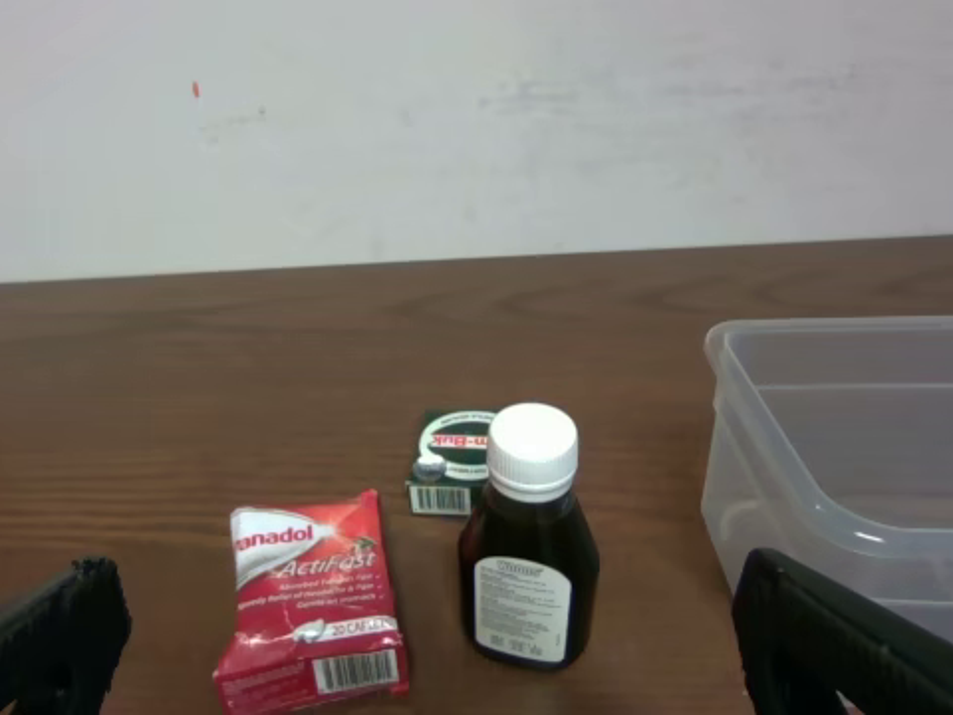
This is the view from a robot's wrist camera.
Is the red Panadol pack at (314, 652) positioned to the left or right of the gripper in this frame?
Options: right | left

left

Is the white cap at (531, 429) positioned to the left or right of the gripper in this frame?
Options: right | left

right

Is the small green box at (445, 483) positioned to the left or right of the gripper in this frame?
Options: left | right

right

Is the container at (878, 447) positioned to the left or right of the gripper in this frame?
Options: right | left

right

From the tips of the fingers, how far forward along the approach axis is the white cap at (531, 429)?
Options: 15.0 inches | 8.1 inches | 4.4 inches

4.4 inches

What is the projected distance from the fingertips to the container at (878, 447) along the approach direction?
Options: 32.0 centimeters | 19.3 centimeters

19.3 centimeters

